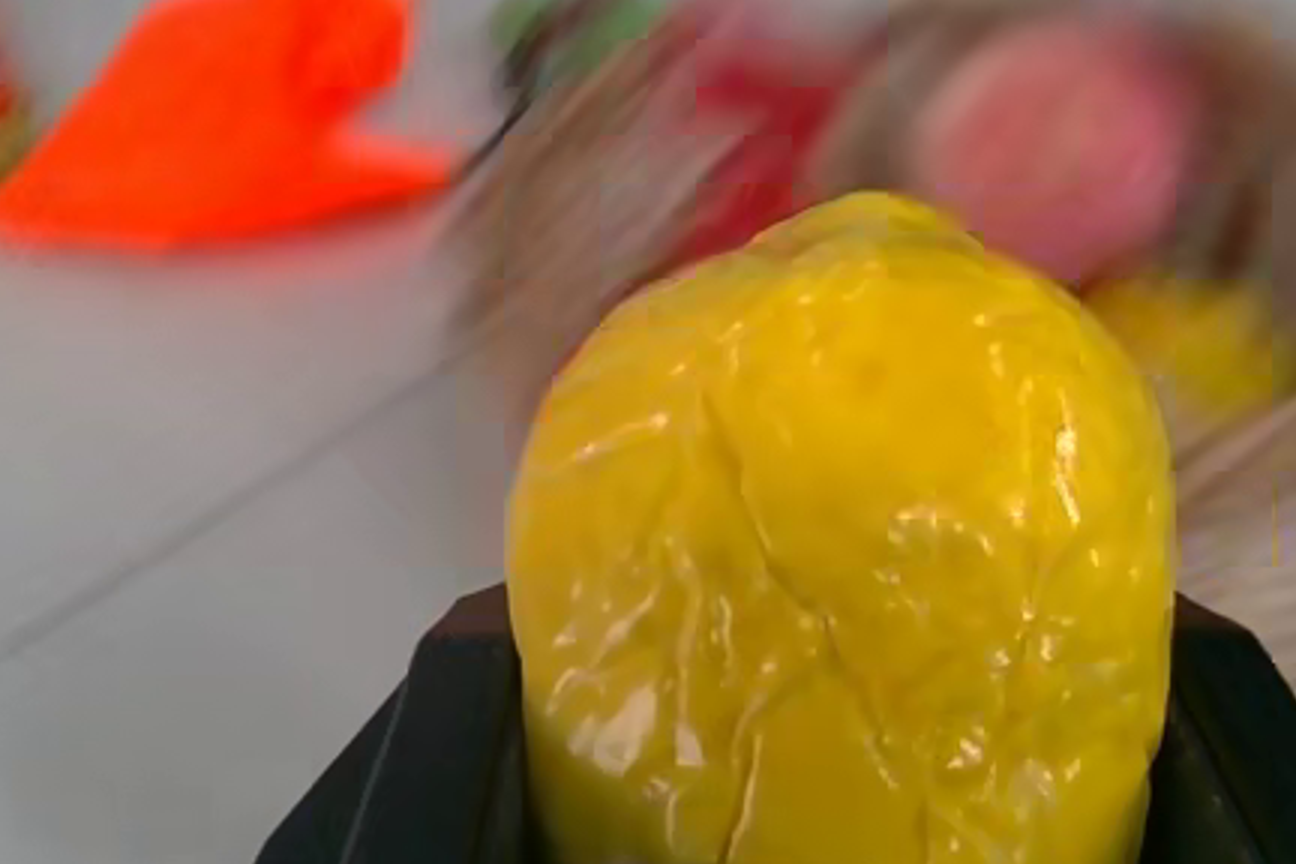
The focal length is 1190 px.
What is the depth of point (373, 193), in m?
0.398
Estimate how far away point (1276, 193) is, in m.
0.268
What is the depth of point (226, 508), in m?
0.306
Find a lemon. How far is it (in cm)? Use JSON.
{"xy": [841, 703], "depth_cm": 6.4}
